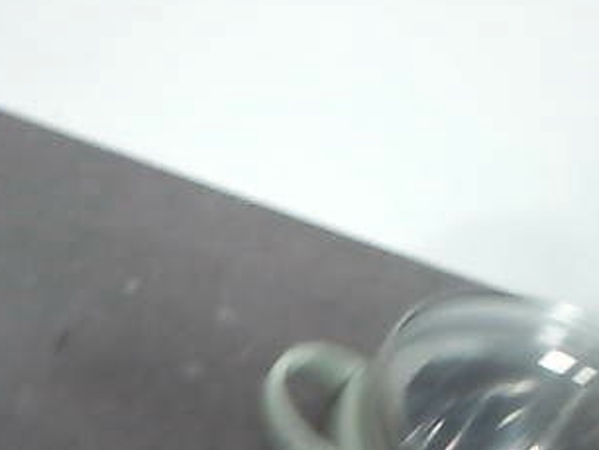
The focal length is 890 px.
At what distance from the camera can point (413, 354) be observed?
0.359 m

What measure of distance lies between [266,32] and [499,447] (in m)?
0.424

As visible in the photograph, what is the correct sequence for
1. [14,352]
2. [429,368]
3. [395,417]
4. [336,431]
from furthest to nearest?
[14,352] > [429,368] > [336,431] > [395,417]

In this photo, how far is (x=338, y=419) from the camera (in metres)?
0.325

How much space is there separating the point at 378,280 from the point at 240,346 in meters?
0.206

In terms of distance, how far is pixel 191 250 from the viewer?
664mm

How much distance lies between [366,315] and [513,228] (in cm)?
21.4

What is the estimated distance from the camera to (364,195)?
80.2 centimetres

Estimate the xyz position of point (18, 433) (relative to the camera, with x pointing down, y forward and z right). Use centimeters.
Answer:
(10.0, 42.6, -13.5)

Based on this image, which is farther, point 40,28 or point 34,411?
point 40,28

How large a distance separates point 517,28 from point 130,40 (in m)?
0.315

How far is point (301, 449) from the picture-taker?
0.975ft

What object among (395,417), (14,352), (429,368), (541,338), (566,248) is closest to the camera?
(395,417)

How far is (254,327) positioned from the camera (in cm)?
60.2

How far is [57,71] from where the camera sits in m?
0.741

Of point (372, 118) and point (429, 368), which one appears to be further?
point (372, 118)

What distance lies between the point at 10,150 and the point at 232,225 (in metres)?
0.179

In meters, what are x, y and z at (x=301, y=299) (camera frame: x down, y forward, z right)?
(0.056, 0.661, 0.001)

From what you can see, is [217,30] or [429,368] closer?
[429,368]

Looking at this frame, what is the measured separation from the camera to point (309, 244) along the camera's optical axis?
752 millimetres

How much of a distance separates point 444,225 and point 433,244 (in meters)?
0.023

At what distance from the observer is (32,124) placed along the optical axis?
2.452ft

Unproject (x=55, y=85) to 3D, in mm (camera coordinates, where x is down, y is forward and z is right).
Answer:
(-114, 745, -200)
